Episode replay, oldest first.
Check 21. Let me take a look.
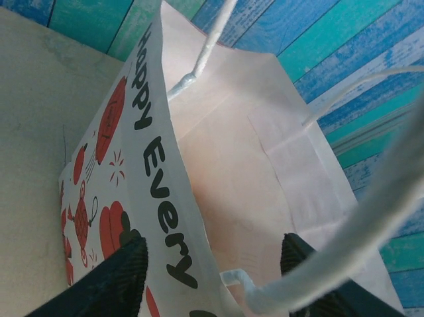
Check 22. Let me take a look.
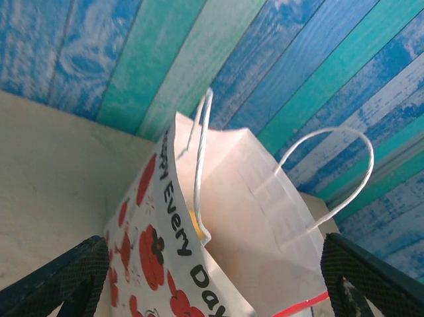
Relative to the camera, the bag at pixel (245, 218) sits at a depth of 335 millimetres.
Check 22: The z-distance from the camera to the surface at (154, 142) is 626 millimetres.
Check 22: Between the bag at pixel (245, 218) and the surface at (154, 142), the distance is 364 millimetres.
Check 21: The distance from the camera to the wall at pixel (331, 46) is 528 millimetres.
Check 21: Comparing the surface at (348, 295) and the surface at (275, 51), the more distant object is the surface at (275, 51).
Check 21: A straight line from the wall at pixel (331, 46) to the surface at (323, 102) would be 182 millimetres long.
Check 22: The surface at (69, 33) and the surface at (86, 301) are 503 millimetres apart.
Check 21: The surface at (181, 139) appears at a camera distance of 297 millimetres.
